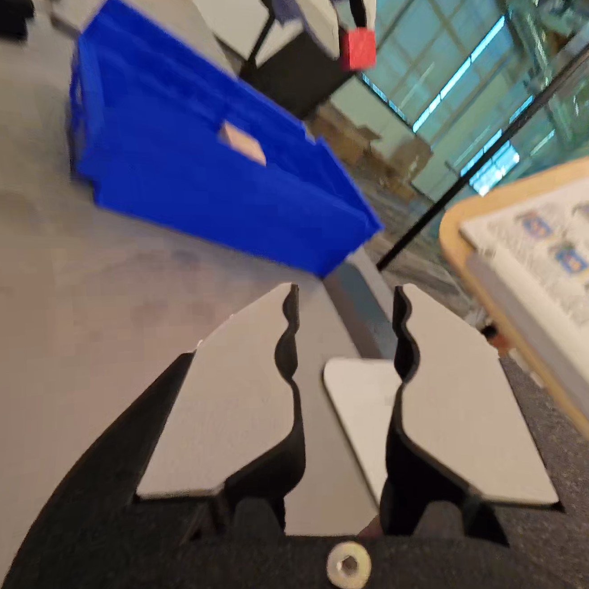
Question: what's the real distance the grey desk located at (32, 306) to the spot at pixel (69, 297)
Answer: About 2.0 cm.

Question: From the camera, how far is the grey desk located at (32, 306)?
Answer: 23.5 cm or so.

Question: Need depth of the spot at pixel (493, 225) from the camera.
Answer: 30.3 cm or so.

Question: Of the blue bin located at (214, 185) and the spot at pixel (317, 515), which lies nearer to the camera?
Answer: The spot at pixel (317, 515) sits closer.

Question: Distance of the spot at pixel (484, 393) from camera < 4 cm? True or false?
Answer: false

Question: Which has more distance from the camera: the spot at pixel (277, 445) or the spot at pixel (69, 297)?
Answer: The spot at pixel (69, 297) is farther.

